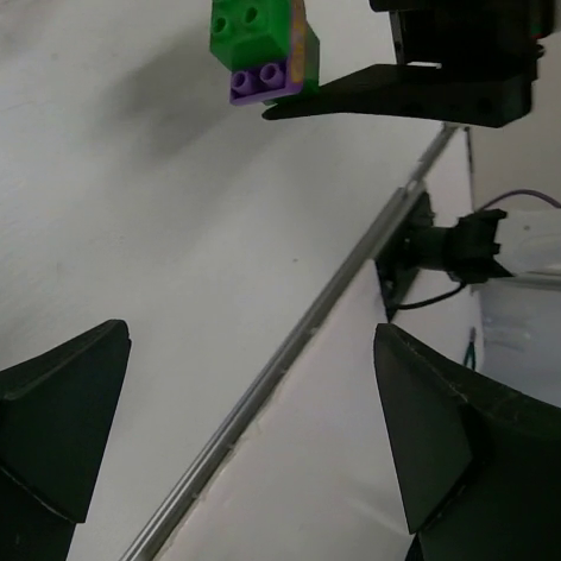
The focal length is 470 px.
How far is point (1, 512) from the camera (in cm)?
8.1
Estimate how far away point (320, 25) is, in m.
0.46
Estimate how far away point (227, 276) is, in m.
0.40
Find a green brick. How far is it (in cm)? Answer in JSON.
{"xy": [249, 19], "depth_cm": 20.0}
